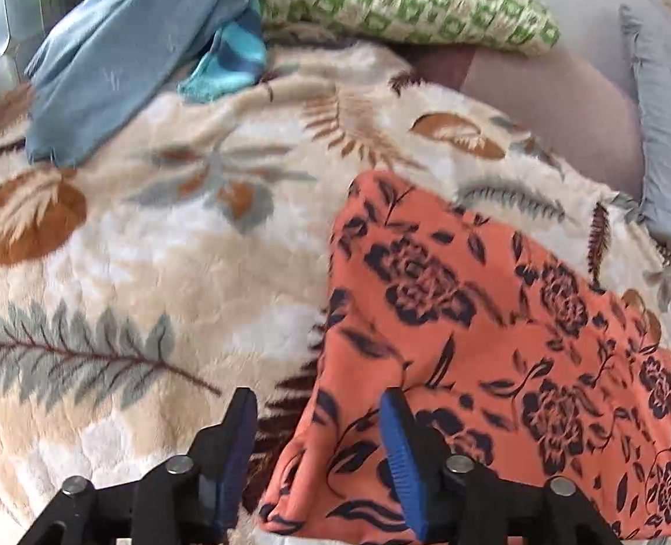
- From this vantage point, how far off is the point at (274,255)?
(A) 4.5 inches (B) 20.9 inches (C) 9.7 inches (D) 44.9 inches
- C
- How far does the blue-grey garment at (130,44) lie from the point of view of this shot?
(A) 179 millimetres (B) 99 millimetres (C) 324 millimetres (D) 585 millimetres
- C
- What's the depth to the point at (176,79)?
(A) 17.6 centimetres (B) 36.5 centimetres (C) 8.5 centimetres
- B
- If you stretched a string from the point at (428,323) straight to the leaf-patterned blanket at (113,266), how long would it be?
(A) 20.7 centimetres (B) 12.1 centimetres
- A
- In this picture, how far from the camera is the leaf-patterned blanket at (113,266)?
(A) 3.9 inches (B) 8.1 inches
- B
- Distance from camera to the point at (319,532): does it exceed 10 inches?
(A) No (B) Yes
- A
